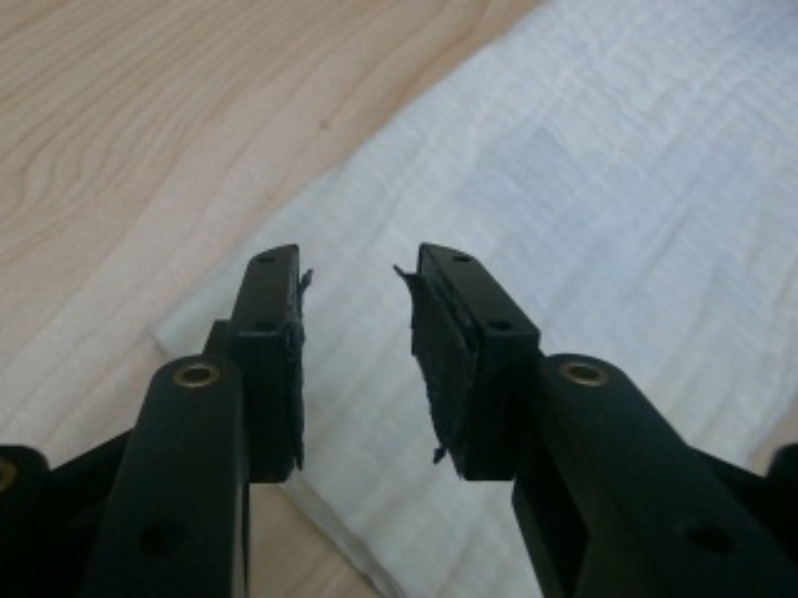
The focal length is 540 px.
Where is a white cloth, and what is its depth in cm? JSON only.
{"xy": [619, 155], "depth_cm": 18.4}
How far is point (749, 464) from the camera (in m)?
0.147
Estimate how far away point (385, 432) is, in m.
0.143
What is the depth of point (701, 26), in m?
0.213
